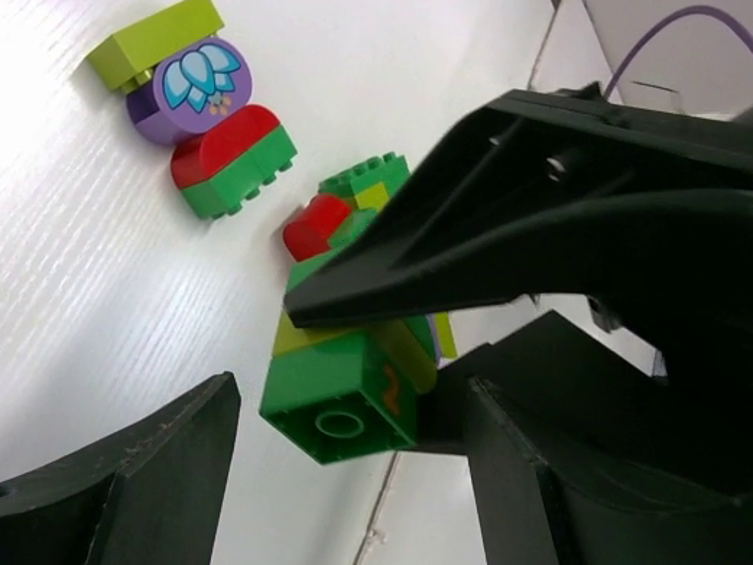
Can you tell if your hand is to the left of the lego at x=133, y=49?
nope
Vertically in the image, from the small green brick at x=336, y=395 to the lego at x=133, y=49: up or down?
up
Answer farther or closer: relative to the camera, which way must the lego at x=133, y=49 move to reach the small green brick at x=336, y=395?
closer
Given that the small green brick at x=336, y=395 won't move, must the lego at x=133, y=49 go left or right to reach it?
right
